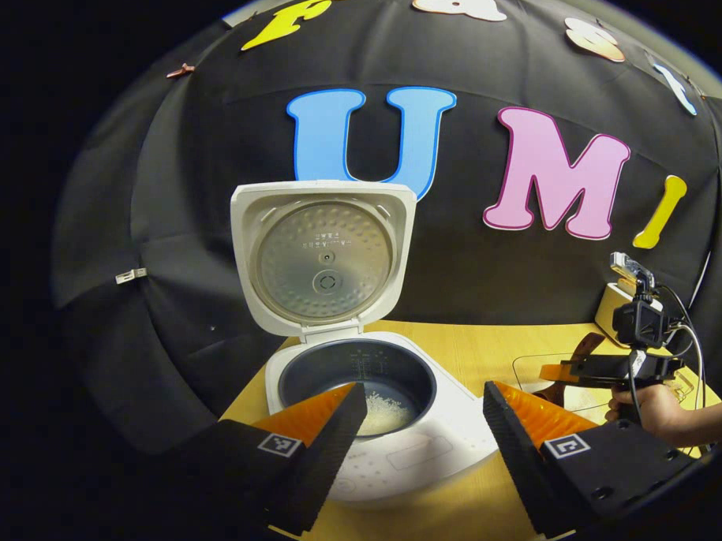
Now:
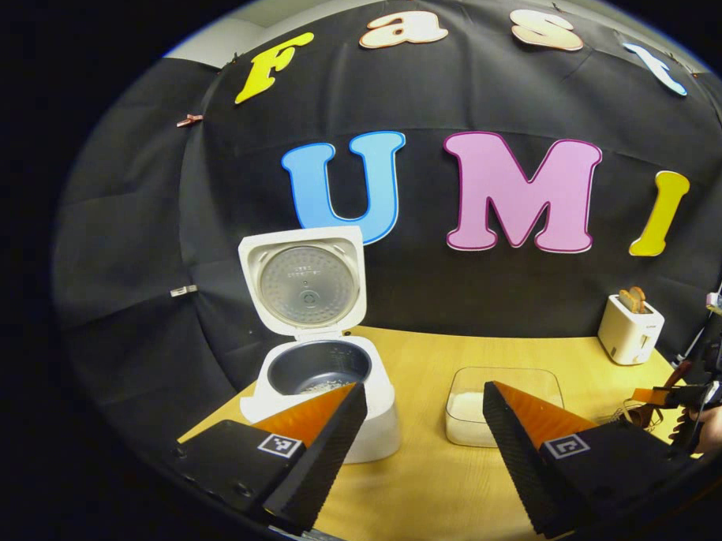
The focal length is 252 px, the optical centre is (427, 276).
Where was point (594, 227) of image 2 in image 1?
[614, 217]
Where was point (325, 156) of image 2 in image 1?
[351, 104]
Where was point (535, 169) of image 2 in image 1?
[577, 156]
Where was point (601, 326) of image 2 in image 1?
[598, 313]
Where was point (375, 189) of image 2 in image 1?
[410, 150]
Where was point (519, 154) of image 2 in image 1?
[566, 139]
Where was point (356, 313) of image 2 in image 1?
[385, 301]
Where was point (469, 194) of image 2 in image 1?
[516, 169]
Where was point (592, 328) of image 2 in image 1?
[590, 314]
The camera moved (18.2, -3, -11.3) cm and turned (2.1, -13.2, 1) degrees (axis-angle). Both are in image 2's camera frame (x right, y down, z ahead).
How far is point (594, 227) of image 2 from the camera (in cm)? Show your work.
Match in image 1: (614, 217)
Lens distortion: too large to triangulate
Estimated depth ≈ 50.4 cm
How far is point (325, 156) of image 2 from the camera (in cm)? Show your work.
Match in image 1: (351, 104)
Lens distortion: too large to triangulate
Estimated depth ≈ 52.0 cm
